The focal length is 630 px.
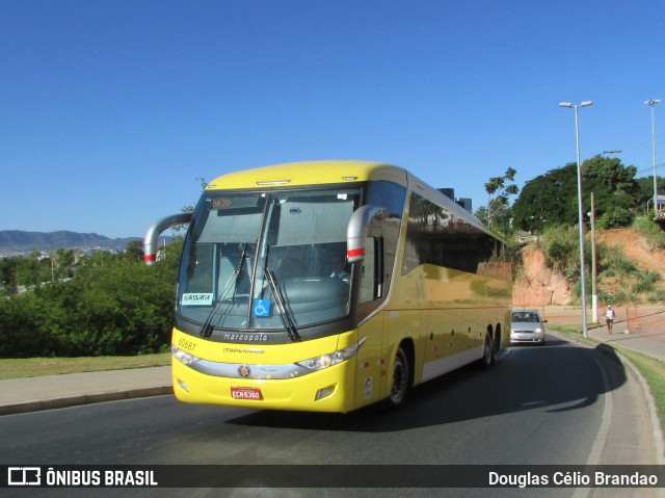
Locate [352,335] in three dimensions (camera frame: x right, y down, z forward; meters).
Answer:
(0.24, 1.01, 7.37)

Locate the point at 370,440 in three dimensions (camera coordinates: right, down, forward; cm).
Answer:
(46, 230, 757)

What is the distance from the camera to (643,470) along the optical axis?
21.6 ft

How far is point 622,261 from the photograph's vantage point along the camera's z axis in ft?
212

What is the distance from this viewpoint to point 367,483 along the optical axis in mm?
5859

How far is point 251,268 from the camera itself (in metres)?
7.72

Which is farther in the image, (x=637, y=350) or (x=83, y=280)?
(x=83, y=280)

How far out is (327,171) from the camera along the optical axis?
8.40 meters

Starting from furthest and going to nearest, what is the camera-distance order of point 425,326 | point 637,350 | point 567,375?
point 637,350, point 567,375, point 425,326

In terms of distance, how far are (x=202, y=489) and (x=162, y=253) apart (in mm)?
27969

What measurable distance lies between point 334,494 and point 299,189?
3.93 m

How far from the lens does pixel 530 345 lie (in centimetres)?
2775

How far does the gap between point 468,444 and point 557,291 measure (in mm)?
65199

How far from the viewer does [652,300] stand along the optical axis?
60312mm

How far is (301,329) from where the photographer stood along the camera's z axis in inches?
287

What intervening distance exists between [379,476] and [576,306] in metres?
62.8

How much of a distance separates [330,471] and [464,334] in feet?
25.9

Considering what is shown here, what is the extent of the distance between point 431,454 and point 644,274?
210 feet

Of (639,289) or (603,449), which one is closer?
(603,449)

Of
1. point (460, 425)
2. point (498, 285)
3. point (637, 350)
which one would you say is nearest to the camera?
point (460, 425)

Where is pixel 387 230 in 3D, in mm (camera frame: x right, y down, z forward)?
(738, -253, 8516)

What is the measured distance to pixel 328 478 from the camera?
598 cm

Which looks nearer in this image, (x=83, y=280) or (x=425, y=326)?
(x=425, y=326)
